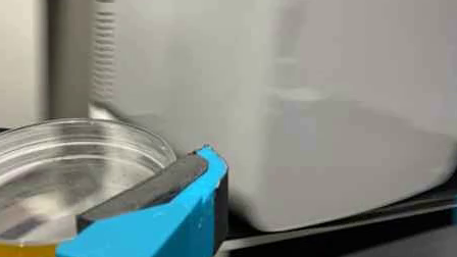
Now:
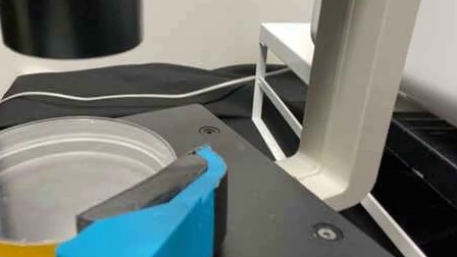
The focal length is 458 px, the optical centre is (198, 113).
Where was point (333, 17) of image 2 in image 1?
[58, 108]
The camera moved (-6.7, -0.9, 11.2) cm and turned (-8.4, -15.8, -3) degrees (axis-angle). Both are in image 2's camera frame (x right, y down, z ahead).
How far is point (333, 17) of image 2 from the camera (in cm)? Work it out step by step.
Same point in image 1: (58, 108)
Lens distortion: small
With the camera's turn undone = (58, 108) rotated by (8.4, 15.8, 3) degrees = (190, 38)
Disparity in x = 190 - 333 = -143 px
Pixels from centre = 190 - 198 = -8 px
Depth = (focal length * move right - pixels from centre * move ahead) / disparity = (458 * (-6.7) - (-8) * 11.2) / (-143) = (-3068.6 - (-89.6)) / (-143) = -2979 / (-143) = 20.8 cm
